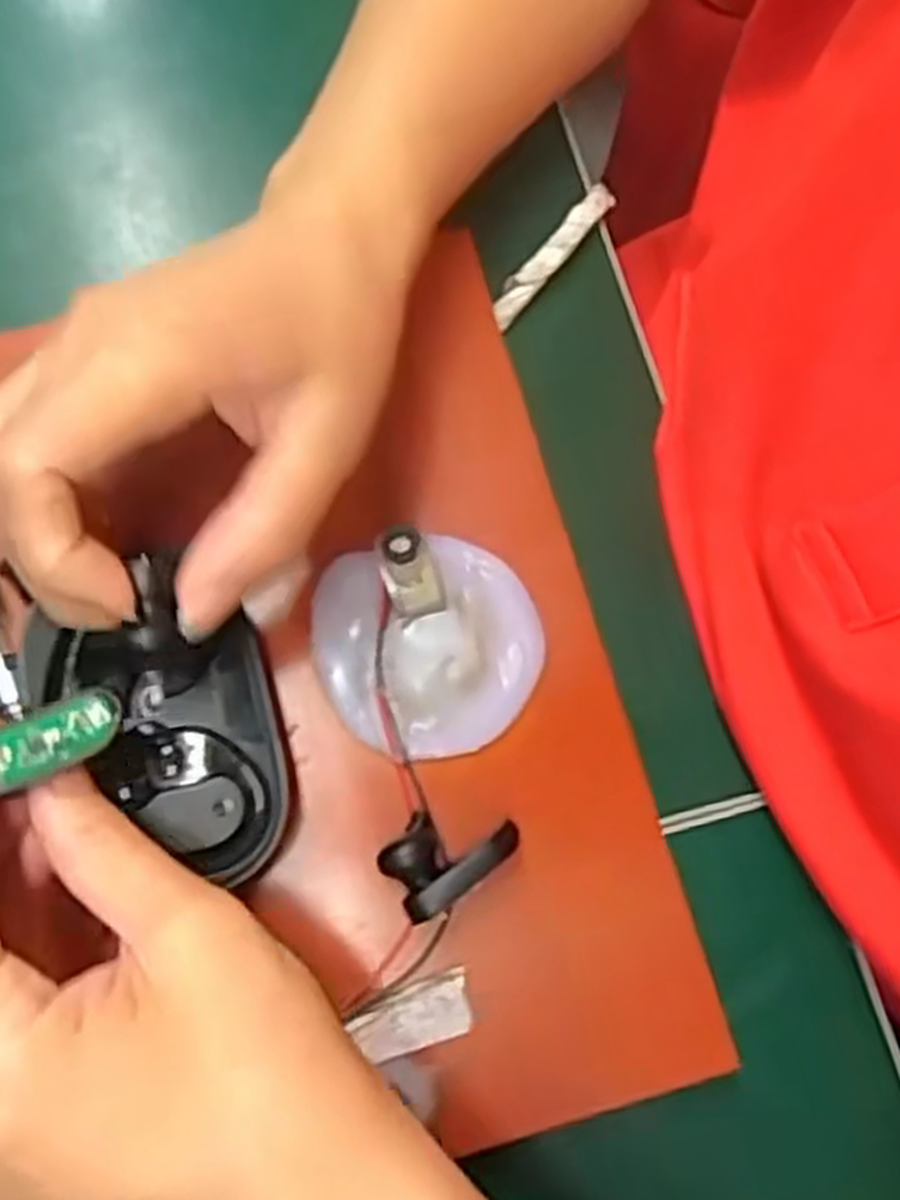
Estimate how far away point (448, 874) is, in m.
0.284
